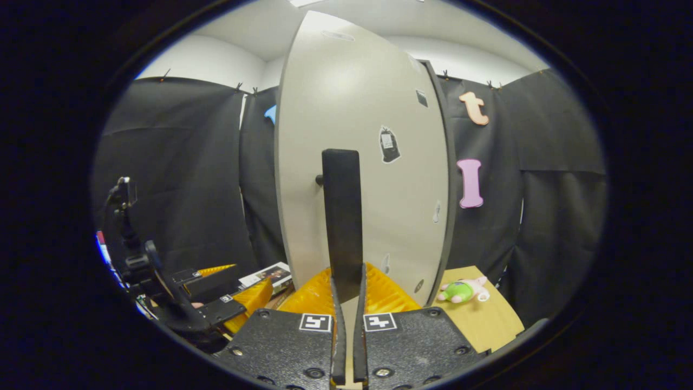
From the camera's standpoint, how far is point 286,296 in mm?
593

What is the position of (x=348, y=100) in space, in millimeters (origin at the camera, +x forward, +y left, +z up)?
(169, -2, 128)

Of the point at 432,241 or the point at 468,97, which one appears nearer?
the point at 432,241

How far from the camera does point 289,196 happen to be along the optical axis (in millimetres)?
138

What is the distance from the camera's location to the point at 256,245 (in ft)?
3.20

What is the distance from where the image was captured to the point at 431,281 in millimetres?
387

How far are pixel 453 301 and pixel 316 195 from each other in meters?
0.69

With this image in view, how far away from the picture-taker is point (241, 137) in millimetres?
919

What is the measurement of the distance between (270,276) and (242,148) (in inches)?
34.15

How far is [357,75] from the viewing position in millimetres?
173

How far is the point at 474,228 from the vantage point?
31.62 inches

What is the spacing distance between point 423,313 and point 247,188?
1.07 meters

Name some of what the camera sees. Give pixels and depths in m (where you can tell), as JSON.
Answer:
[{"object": "small green-and-pink plush toy", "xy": [463, 290], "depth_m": 0.463}, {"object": "black vertical door handle", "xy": [342, 217], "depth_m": 0.130}, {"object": "printed card", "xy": [266, 275]}]

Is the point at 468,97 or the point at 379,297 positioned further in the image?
the point at 468,97

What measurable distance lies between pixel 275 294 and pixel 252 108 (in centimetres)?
127.5

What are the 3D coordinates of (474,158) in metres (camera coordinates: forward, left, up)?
(0.770, -0.725, 0.264)

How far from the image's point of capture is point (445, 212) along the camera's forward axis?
1.194ft
